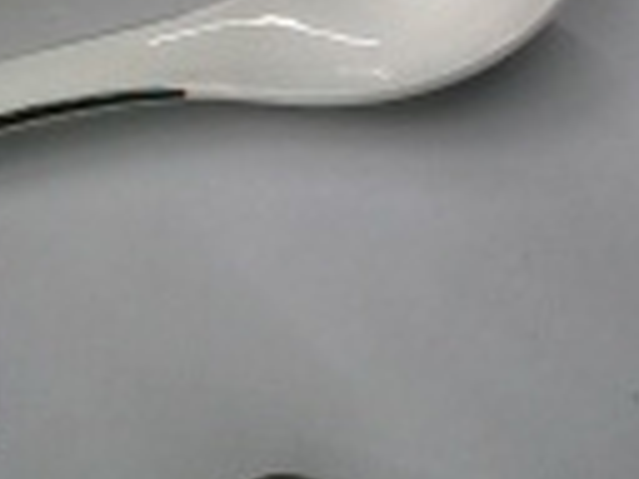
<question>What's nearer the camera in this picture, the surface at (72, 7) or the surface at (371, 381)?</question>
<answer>the surface at (371, 381)</answer>
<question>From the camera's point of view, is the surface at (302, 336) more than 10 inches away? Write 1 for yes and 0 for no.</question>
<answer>0</answer>
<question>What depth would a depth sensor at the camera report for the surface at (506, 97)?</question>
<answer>about 6.6 inches</answer>
